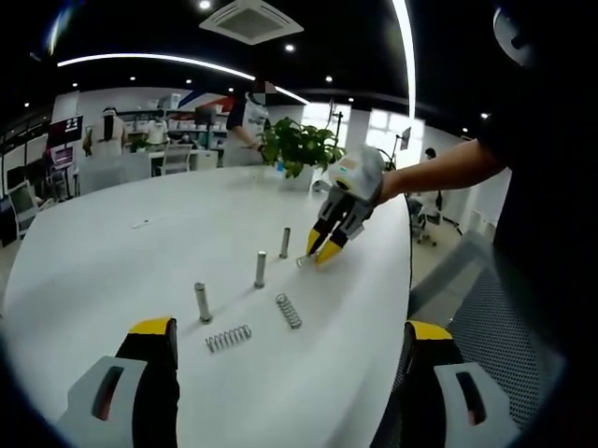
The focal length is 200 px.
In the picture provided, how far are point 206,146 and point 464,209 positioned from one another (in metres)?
6.33

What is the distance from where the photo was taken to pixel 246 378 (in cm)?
15.0

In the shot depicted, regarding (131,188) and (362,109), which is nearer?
(131,188)

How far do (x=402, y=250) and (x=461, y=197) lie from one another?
5.31 meters

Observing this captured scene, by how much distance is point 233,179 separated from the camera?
3.091ft

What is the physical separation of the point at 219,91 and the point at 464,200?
23.495ft

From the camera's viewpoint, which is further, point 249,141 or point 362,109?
point 362,109

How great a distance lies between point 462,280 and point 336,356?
244 millimetres

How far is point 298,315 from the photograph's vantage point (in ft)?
0.79

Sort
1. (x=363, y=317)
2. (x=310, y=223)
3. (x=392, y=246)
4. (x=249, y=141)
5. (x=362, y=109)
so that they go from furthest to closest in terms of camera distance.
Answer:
(x=362, y=109)
(x=249, y=141)
(x=310, y=223)
(x=392, y=246)
(x=363, y=317)

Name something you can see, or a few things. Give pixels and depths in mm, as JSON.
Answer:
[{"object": "plant", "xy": [300, 145], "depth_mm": 806}]

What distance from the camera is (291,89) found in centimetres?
445.3

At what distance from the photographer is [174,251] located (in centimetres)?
32.0

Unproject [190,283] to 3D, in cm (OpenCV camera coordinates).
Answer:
(-16.0, 7.9, 25.8)

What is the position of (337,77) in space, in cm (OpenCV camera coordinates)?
(95.1, -360.1, 352.9)

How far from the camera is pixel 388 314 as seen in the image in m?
0.26

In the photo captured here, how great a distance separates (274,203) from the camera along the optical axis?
25.97 inches

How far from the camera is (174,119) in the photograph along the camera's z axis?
358.0 centimetres
